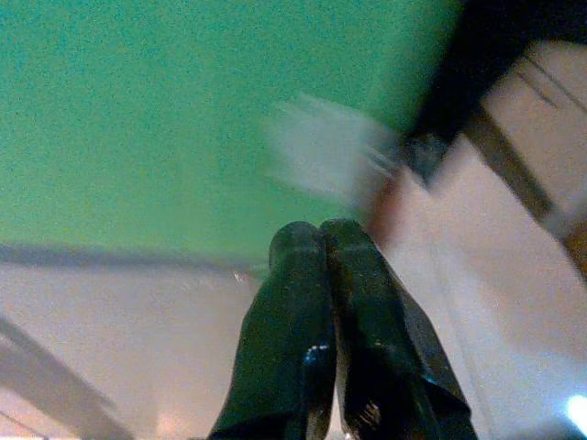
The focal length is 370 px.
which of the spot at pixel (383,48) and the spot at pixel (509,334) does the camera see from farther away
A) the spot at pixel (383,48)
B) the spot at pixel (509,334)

B

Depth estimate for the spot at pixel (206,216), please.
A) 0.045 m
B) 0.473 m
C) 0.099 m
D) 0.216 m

D

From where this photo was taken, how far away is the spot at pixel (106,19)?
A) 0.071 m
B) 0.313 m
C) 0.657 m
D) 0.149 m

D

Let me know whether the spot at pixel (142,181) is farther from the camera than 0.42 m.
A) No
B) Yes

A

